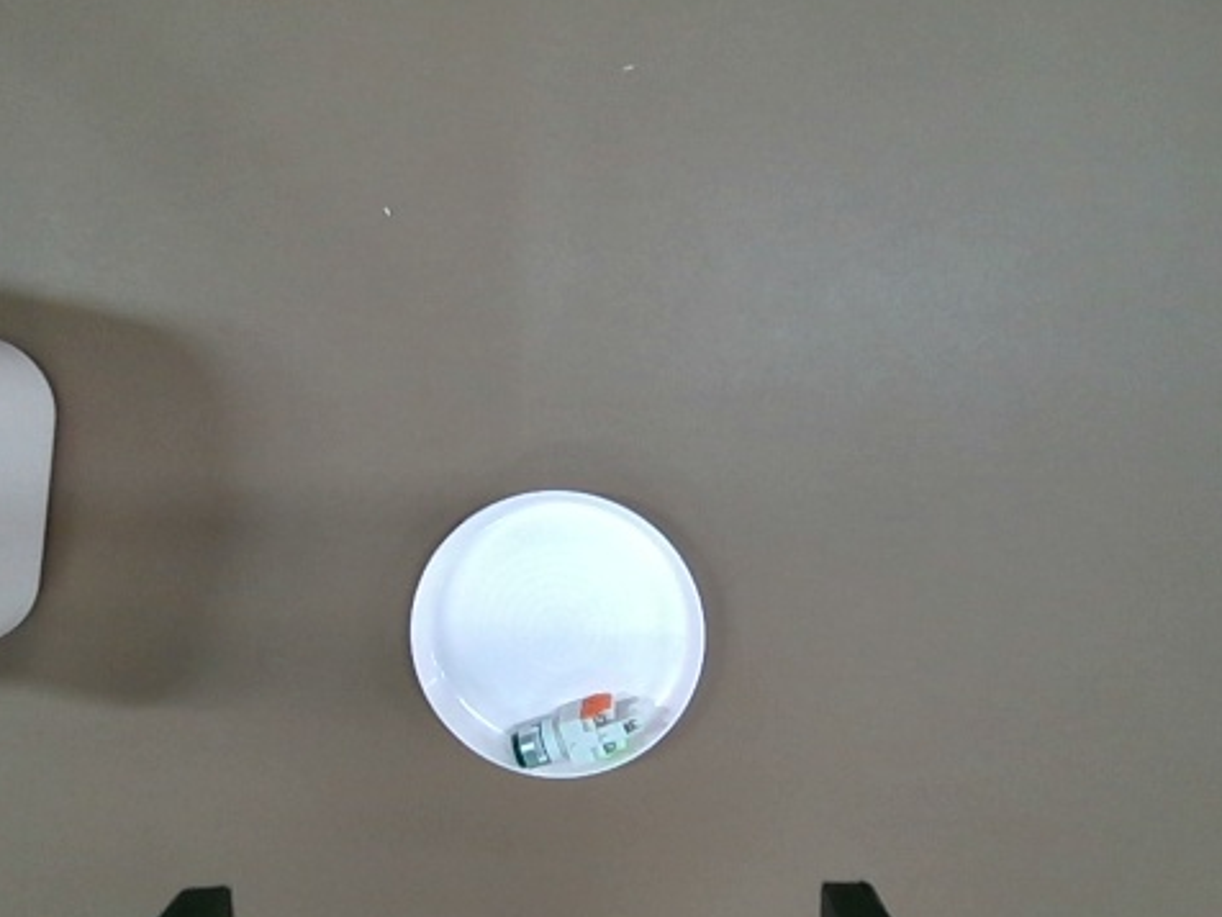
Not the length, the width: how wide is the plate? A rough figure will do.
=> Close to 184 millimetres.
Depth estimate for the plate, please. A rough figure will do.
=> 628 millimetres, roughly.
